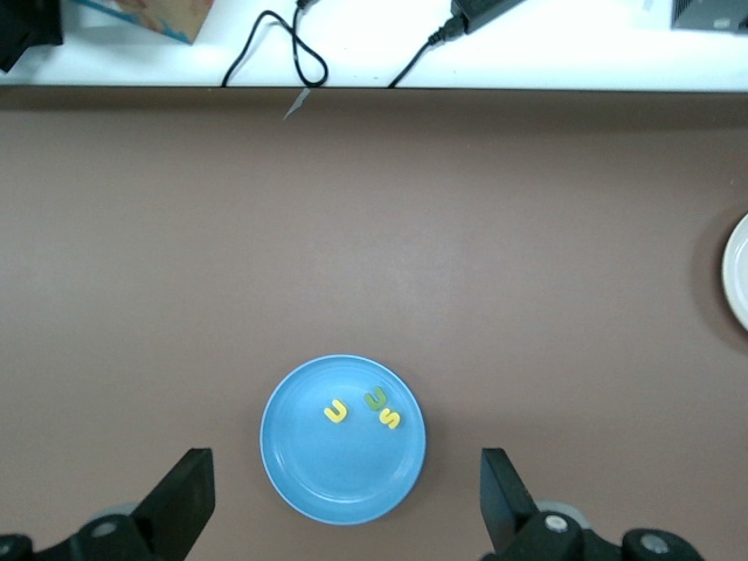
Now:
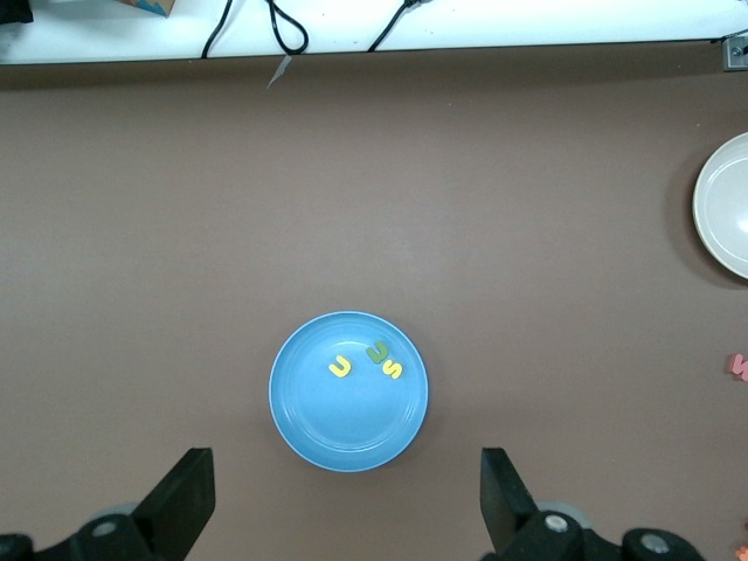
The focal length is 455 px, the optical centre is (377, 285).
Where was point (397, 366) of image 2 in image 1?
[395, 415]
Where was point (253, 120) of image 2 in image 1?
[266, 152]
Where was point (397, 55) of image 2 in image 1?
[418, 93]
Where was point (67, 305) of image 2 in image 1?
[68, 326]
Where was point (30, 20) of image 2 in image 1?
[61, 43]
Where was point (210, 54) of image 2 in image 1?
[230, 83]
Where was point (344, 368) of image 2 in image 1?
[339, 413]
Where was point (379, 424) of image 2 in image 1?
[372, 475]
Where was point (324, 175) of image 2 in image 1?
[334, 212]
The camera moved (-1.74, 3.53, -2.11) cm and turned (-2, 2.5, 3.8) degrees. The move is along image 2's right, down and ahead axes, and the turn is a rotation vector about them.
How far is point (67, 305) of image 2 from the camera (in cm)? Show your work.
Match in image 1: (68, 326)
Lens distortion: small
Corrected for the turn = (68, 326) rotated by (2, -2.5, -3.8) degrees = (42, 333)
Disparity in y = 333 - 305 = 28 px
Pixels from centre = 333 - 285 = 48 px
Depth = (focal length * move down - pixels from centre * move ahead) / disparity = (455 * 3.53 - 48 * (-2.11)) / 28 = (1606.15 - (-101.28)) / 28 = 1707.43 / 28 = 61.0 cm
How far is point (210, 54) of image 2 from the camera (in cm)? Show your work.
Match in image 1: (230, 83)
Lens distortion: small
Corrected for the turn = (230, 83) rotated by (2, -2.5, -3.8) degrees = (191, 72)
Disparity in x = 191 - 210 = -19 px
Pixels from centre = 191 - 377 = -186 px
Depth = (focal length * move right - pixels from centre * move ahead) / disparity = (455 * (-1.74) - (-186) * (-2.11)) / (-19) = (-791.7 - 392.46) / (-19) = -1184.16 / (-19) = 62.3 cm
